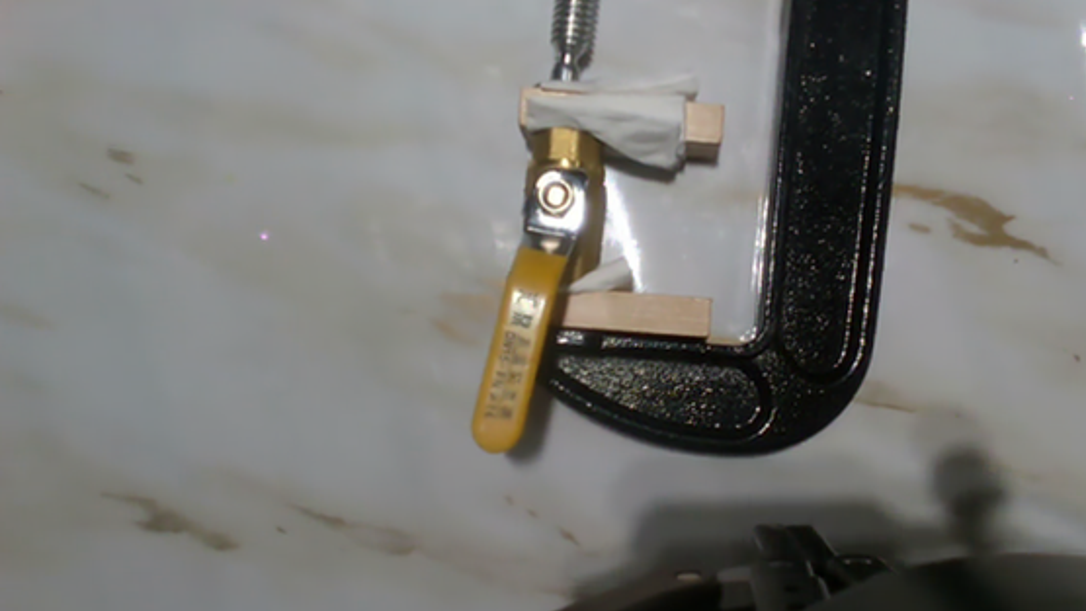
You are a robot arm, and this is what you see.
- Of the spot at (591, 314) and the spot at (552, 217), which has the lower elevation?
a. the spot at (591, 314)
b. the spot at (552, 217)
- a
